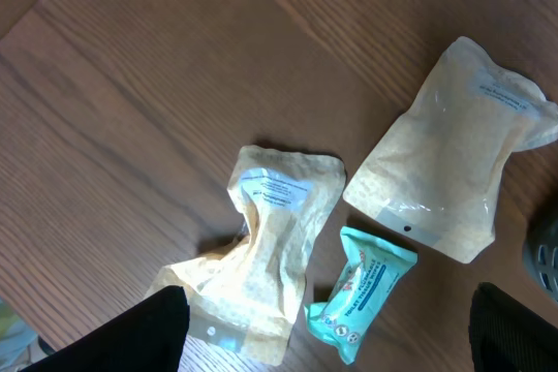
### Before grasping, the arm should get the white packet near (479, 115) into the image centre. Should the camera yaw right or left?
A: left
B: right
B: right

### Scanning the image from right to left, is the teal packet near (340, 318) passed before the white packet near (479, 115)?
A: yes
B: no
B: no

